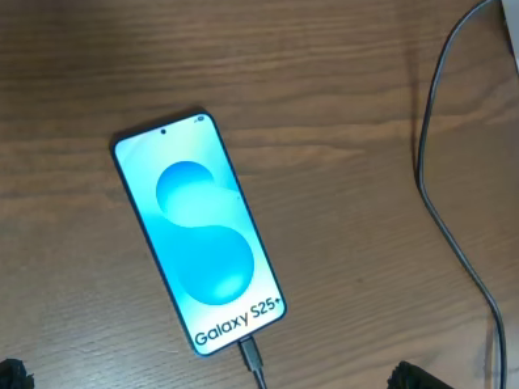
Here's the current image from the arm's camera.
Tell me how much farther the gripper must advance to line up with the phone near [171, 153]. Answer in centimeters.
The phone near [171, 153] is 21 centimeters ahead.

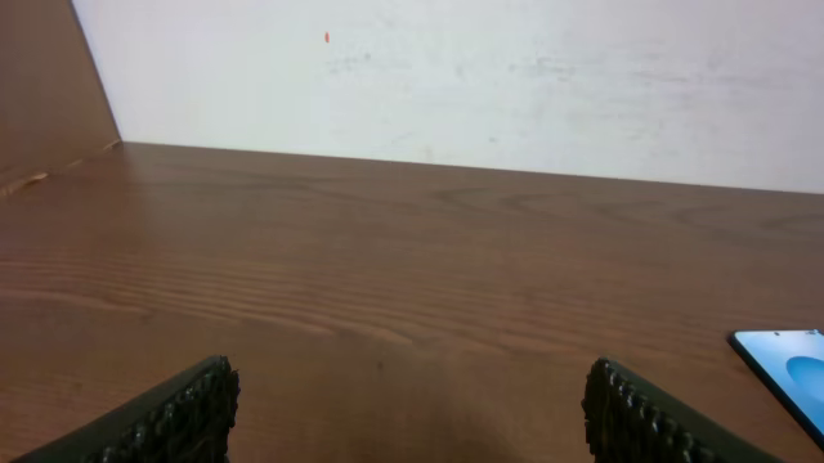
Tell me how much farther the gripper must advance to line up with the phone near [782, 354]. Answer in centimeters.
The phone near [782, 354] is 17 centimeters ahead.

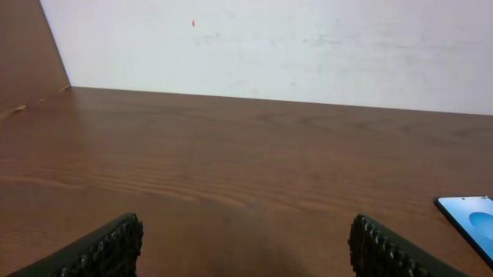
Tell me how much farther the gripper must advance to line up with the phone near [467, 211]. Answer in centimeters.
The phone near [467, 211] is 17 centimeters ahead.

